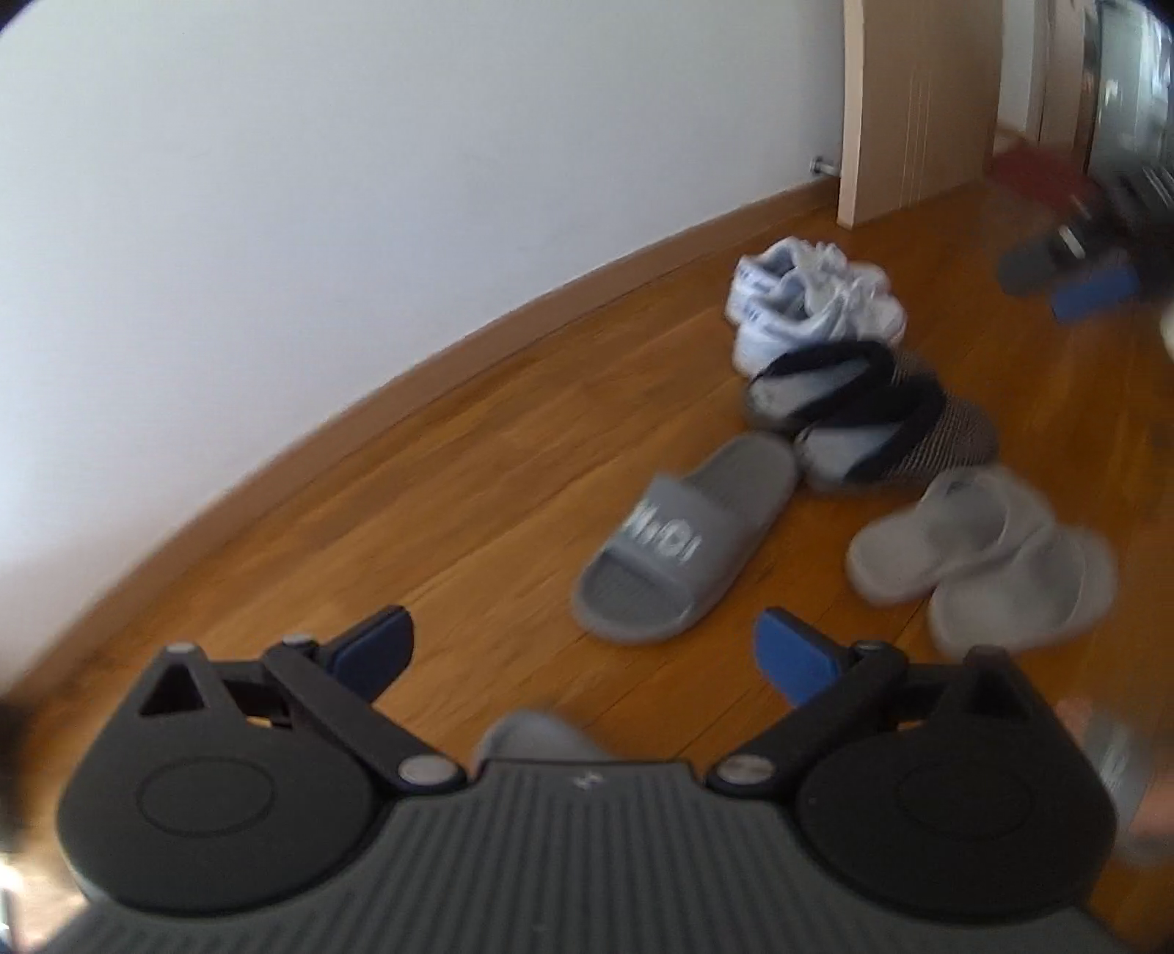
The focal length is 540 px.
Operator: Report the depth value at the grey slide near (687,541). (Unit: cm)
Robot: 44.4 cm.
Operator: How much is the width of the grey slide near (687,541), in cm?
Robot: 10.6 cm.
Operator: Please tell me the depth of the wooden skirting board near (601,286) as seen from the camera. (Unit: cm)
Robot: 74.1 cm.
